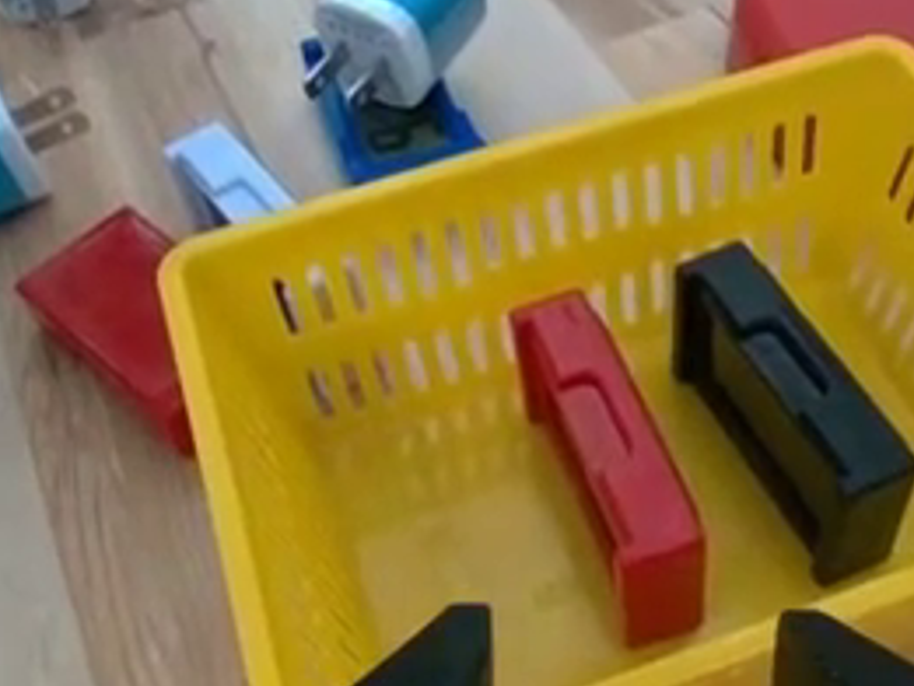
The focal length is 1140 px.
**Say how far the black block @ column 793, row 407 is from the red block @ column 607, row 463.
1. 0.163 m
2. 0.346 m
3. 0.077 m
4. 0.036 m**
4. 0.036 m

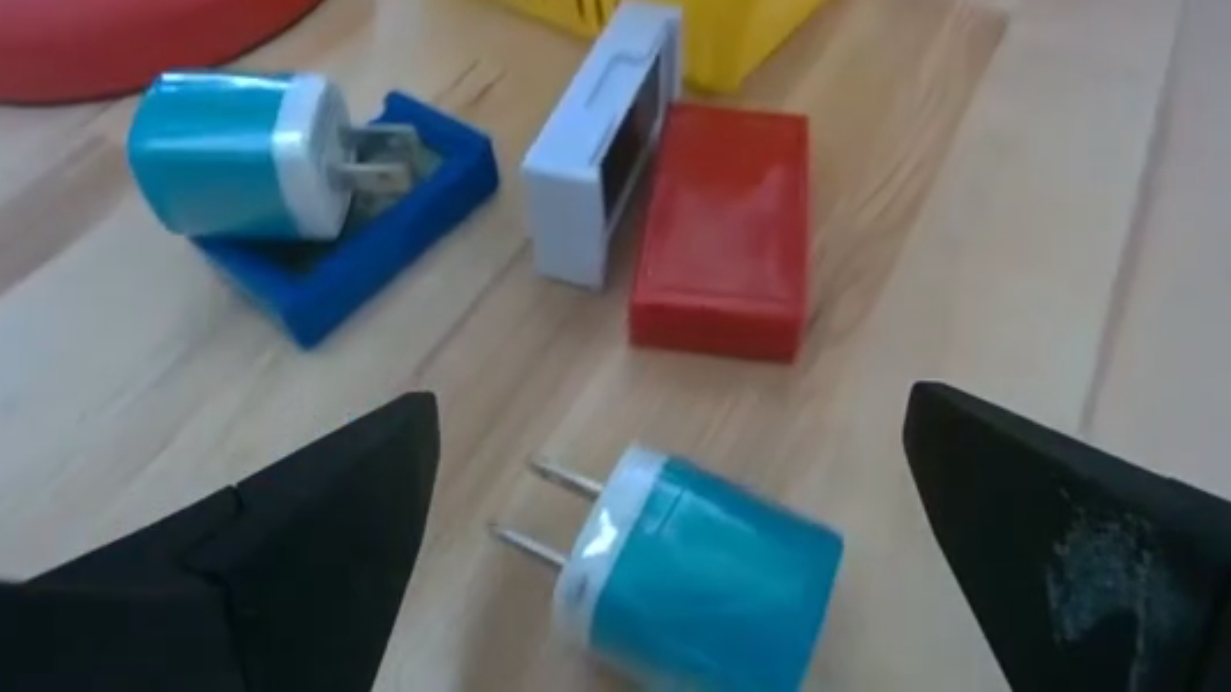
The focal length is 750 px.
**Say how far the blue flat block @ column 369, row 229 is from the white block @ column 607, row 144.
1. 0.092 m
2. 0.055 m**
2. 0.055 m

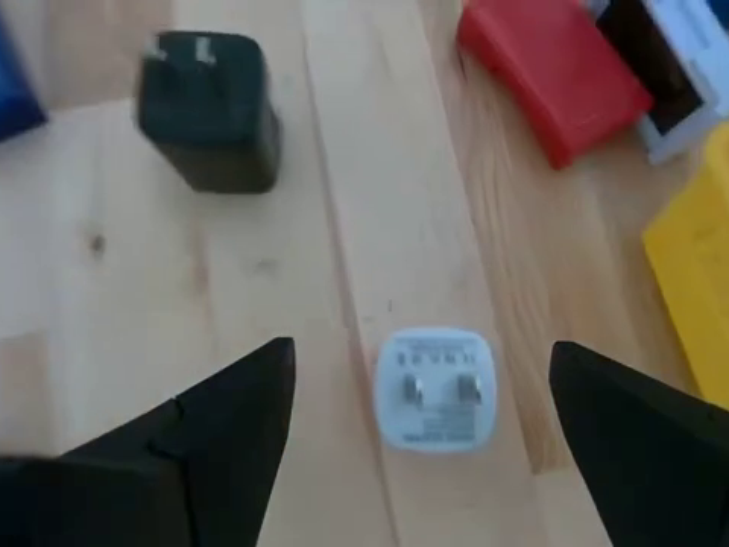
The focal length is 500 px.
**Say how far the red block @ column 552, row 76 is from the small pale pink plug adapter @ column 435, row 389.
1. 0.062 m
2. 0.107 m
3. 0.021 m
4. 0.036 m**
2. 0.107 m

